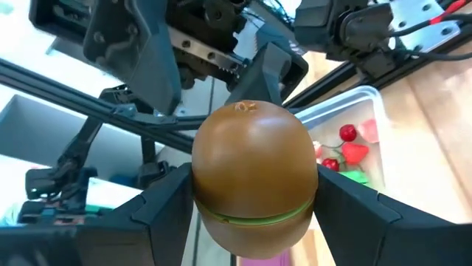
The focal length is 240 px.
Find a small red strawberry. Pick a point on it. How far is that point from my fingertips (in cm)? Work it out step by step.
Where the fingertips would meet: at (258, 172), depth ≈ 10.9 cm
Small red strawberry: at (355, 151), depth ≈ 31.9 cm
Ahead = object depth − fingertip depth = 31.9 − 10.9 = 21.0 cm
Right of the fingertips ≈ 15.1 cm
Down from the fingertips ≈ 0.8 cm
Total distance = √(ahead² + right² + down²) = √(21.0² + 15.1² + 0.8²) = 25.9 cm
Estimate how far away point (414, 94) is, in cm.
30.7
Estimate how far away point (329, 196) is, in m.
0.086
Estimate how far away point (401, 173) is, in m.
0.286
